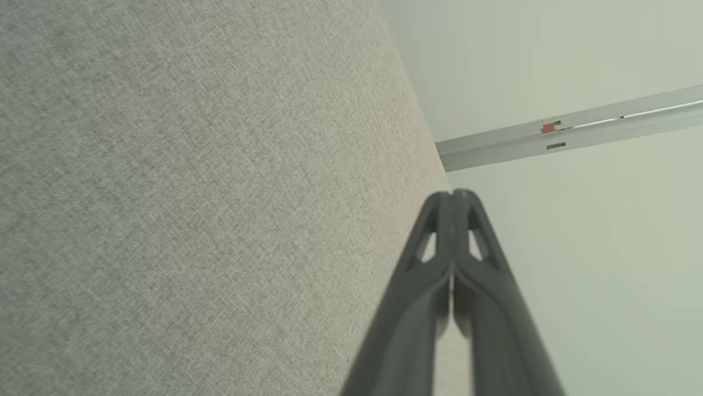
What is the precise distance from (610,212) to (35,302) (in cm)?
88.2

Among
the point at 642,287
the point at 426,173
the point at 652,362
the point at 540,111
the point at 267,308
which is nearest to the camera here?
the point at 267,308

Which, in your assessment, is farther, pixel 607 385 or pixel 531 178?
pixel 607 385

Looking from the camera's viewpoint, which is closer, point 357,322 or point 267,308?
point 267,308

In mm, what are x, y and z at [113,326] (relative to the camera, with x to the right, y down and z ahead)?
(-81, 44, 170)

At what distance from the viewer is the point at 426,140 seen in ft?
1.508

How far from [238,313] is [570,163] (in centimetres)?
73.2

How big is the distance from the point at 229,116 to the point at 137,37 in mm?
50

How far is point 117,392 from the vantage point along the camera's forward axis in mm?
170

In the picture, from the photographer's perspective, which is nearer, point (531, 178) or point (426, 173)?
point (426, 173)

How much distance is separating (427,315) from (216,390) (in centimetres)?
15.9

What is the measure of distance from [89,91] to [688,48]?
2.532 ft

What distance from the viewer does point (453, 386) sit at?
405mm

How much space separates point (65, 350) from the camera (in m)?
0.158

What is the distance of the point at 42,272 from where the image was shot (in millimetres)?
154

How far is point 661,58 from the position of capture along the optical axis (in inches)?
24.34

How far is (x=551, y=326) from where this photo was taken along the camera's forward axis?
3.323 ft

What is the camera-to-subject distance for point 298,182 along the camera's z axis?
0.838ft

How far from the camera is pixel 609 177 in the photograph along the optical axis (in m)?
0.760

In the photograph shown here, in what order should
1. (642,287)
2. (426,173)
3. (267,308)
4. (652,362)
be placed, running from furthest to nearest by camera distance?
(652,362) → (642,287) → (426,173) → (267,308)

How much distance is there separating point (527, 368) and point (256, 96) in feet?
0.674

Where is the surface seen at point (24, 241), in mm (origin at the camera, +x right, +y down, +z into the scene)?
(-98, 13, 151)

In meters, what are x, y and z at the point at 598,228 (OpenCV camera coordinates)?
(0.497, 0.064, 0.827)
